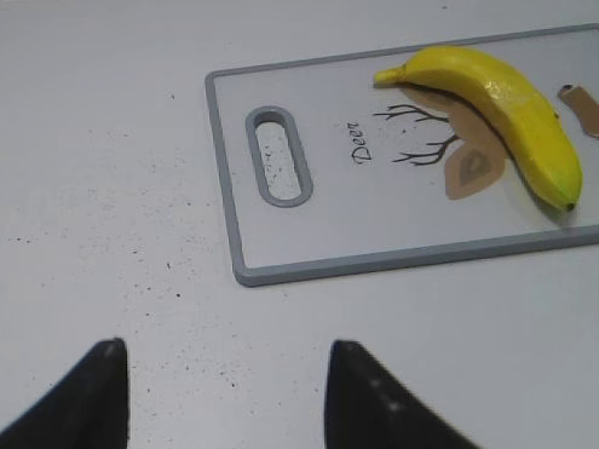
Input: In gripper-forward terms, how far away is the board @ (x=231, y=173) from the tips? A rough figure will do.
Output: 35 cm.
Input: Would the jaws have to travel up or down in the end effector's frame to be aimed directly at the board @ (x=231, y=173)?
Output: Down.
